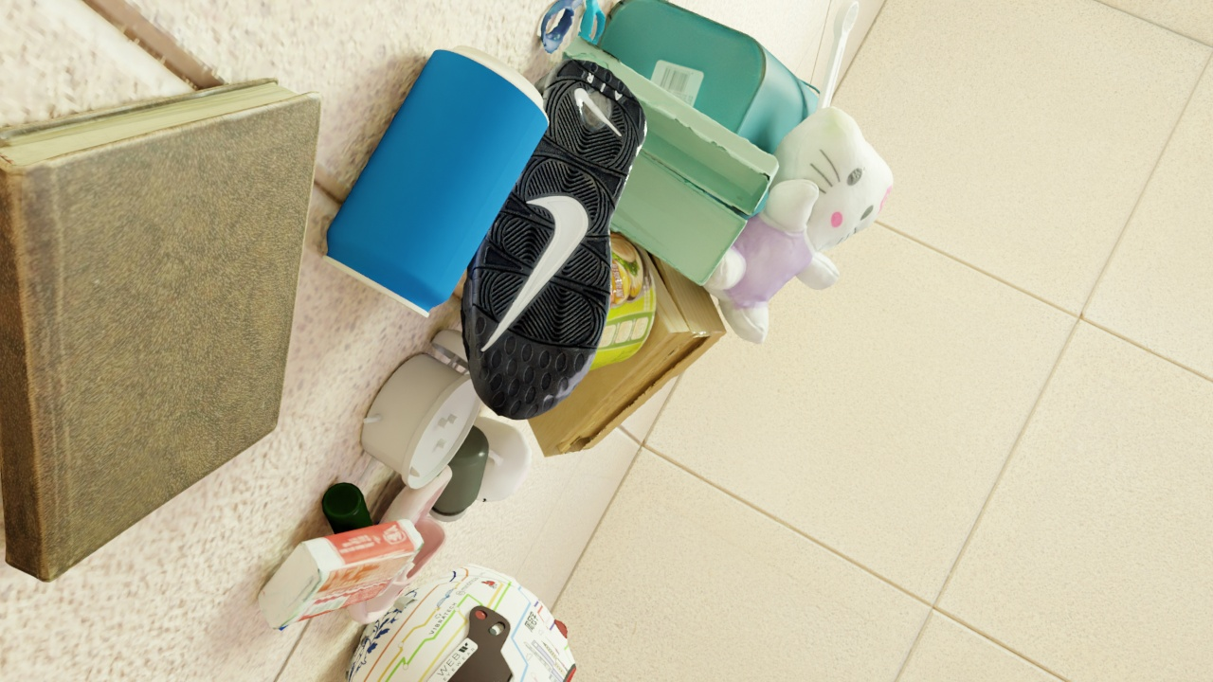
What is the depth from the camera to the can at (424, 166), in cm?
51.2
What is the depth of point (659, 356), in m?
0.815
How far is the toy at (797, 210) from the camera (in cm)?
77.5
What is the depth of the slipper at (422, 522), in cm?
84.1
